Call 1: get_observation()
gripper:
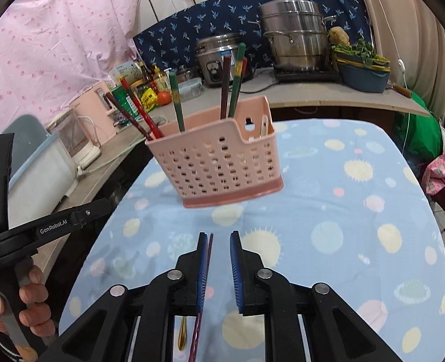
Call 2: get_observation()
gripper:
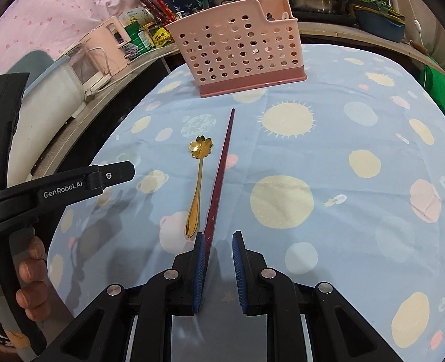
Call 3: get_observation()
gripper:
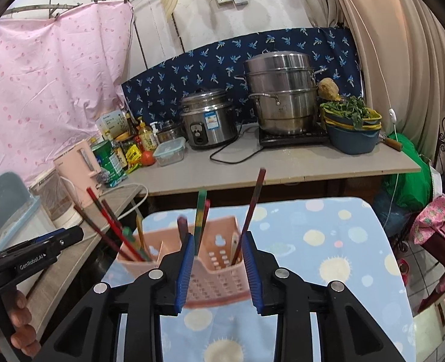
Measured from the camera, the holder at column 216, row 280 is 24 centimetres away.
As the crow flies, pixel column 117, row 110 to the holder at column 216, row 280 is 123 centimetres.
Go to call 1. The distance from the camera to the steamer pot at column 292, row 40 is 51 centimetres.
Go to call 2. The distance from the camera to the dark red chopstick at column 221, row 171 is 19 centimetres.
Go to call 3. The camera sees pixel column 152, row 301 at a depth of 6 centimetres.
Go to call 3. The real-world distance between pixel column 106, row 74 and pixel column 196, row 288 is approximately 120 centimetres.
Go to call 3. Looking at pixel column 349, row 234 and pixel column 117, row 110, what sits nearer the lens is pixel column 349, row 234.
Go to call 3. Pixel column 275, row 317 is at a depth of 23 centimetres.
